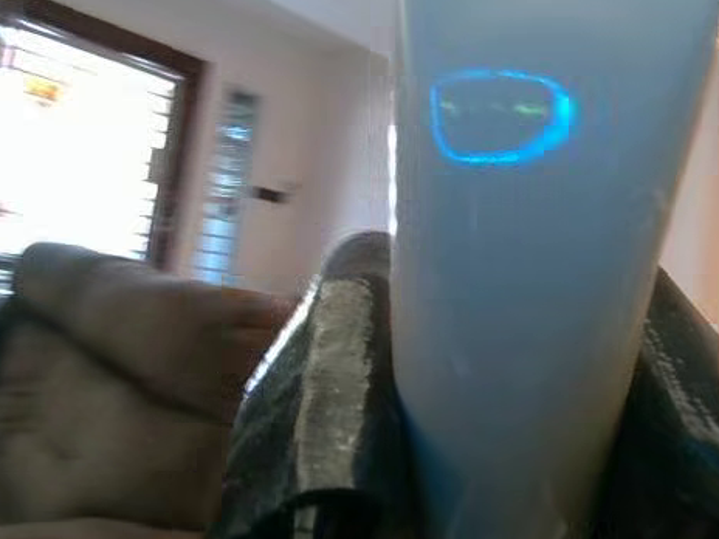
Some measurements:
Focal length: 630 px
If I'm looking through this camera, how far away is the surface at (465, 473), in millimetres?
60 millimeters
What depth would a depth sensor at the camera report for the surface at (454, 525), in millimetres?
63 millimeters
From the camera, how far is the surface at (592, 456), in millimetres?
61 millimeters
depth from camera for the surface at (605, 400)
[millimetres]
58 millimeters
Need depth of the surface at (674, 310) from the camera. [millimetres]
60 millimeters
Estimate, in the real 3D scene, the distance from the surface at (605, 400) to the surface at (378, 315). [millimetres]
22 millimeters
